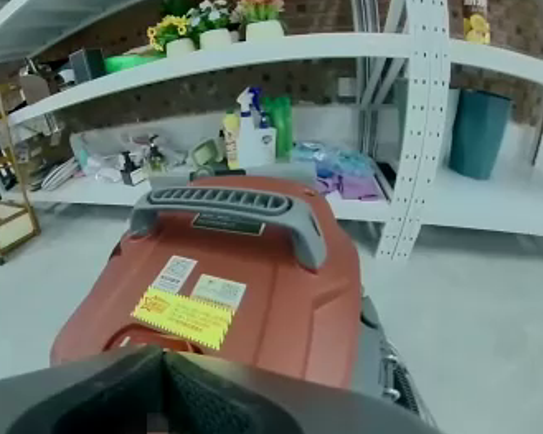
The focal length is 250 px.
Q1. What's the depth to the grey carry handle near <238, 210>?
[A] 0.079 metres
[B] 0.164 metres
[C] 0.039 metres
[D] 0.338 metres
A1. [B] 0.164 metres

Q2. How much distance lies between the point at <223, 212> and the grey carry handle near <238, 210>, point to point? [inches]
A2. 0.4 inches

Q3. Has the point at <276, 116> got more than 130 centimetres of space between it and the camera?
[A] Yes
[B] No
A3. [B] No

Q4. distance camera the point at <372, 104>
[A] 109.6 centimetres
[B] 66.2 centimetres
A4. [A] 109.6 centimetres

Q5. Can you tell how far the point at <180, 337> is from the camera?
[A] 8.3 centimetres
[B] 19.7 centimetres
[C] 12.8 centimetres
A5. [C] 12.8 centimetres

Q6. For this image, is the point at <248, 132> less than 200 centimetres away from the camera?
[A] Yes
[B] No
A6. [A] Yes

